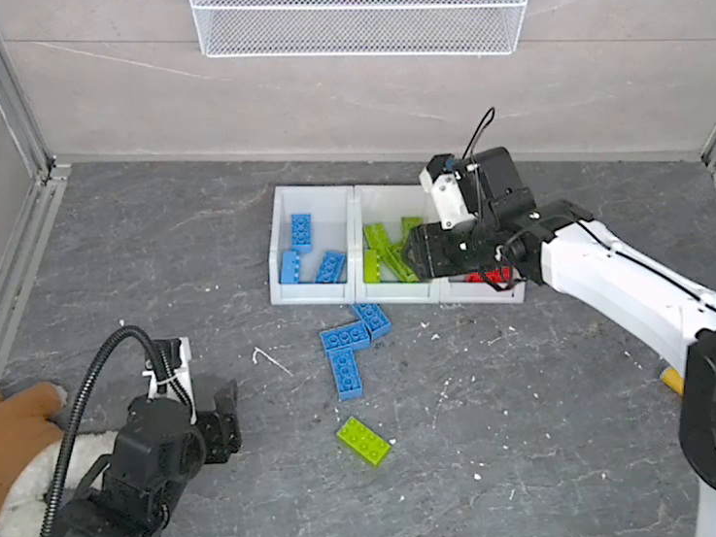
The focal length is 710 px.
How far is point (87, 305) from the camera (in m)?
1.047
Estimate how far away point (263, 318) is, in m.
1.030
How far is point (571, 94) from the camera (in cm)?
117.5
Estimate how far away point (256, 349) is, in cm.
100.0
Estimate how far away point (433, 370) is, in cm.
97.6
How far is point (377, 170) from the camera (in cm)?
121.8
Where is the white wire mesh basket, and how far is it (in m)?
(466, 0), 0.900 m
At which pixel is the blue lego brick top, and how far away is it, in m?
(377, 320), 1.005 m
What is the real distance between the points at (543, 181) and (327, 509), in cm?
65.3
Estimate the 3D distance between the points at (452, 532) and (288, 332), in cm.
34.5
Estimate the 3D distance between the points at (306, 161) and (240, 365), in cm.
40.6
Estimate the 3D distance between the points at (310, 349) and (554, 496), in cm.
36.9
